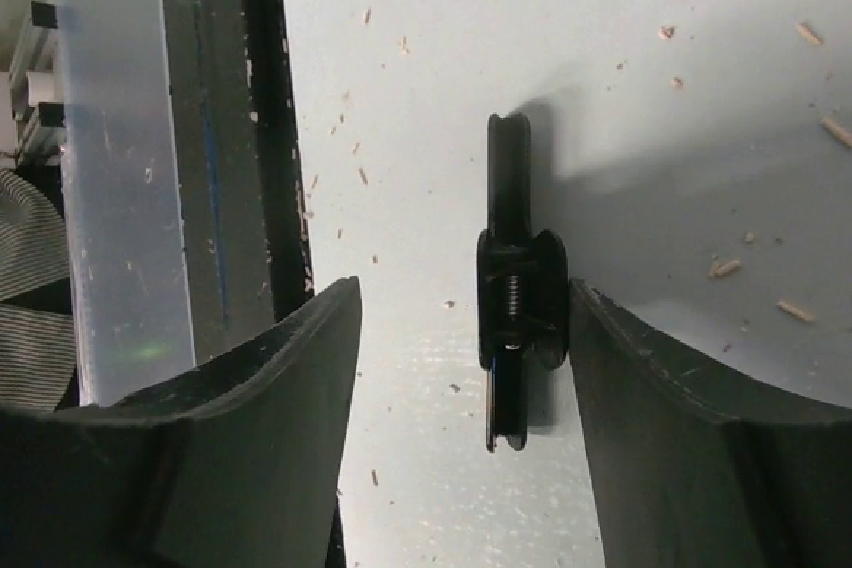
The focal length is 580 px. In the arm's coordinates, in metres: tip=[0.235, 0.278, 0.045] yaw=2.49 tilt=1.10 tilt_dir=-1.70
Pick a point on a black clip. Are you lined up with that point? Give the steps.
Black clip: at (515, 295)
Where the gripper would land if it went straight down: (506, 279)
Gap right in the picture ≈ 0.001 m
Gap up in the picture ≈ -0.005 m
Picture right, in the arm's axes = (cos(yaw), sin(yaw)) = (cos(2.49), sin(2.49)) = (-0.795, 0.606)
Picture up, in the arm's axes = (-sin(yaw), cos(yaw)) = (-0.606, -0.795)
Move = gap right × picture right + gap up × picture up = 0.001 × (-0.795, 0.606) + (-0.005) × (-0.606, -0.795) = (0.002, 0.005) m
Goal = tip + move = (0.235, 0.278) + (0.002, 0.005) = (0.237, 0.283) m
Distance to move = √(0.002² + 0.005²) = 0.005 m
Lined up (within 0.02 m)? 0.005 < 0.02, so yes
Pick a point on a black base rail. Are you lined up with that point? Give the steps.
Black base rail: at (272, 92)
Where the gripper would land if it went straight down: (506, 279)
Gap right in the picture ≈ -0.188 m
Gap up in the picture ≈ 0.084 m
Picture right, in the arm's axes = (cos(yaw), sin(yaw)) = (cos(2.49), sin(2.49)) = (-0.795, 0.606)
Picture up, in the arm's axes = (-sin(yaw), cos(yaw)) = (-0.606, -0.795)
Move = gap right × picture right + gap up × picture up = -0.188 × (-0.795, 0.606) + 0.084 × (-0.606, -0.795) = (0.099, -0.181) m
Goal = tip + move = (0.235, 0.278) + (0.099, -0.181) = (0.334, 0.097) m
Distance to move = √(0.099² + (-0.181)²) = 0.206 m
Lined up (within 0.02 m)? 0.206 ≥ 0.02, so no
